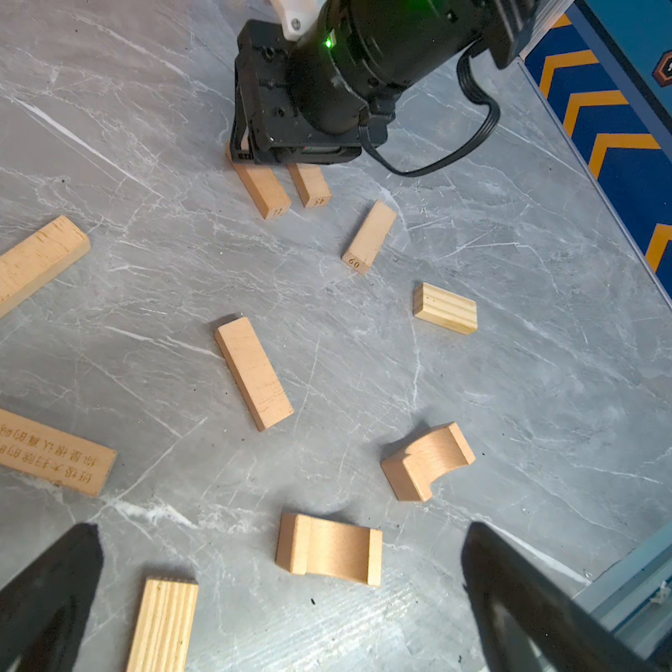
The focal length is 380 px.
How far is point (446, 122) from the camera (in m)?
0.483
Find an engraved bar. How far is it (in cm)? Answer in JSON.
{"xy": [38, 451], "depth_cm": 21.1}
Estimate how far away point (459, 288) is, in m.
0.384
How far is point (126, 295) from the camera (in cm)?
27.3
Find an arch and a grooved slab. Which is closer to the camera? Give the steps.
Arch: pixel (329, 549), depth ≈ 24.4 cm
Grooved slab: pixel (162, 625), depth ≈ 20.1 cm
Comparison: 20.1 < 24.4
Closer: grooved slab
